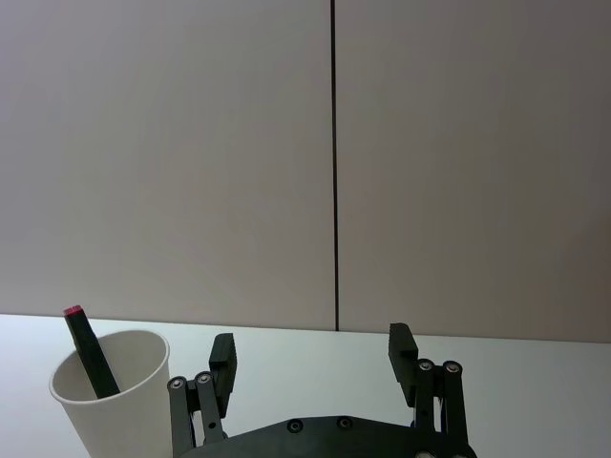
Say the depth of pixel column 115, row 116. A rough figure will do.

430 millimetres

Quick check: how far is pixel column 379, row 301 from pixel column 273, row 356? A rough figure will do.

148 millimetres

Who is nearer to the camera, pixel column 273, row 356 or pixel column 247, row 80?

Pixel column 247, row 80

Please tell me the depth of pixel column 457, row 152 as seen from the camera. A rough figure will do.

387 millimetres

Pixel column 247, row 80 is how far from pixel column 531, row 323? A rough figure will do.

436 millimetres

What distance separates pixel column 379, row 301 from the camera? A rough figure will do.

474 millimetres

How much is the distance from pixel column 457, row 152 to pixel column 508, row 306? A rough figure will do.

204 millimetres

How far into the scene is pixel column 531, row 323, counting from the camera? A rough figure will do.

455 millimetres

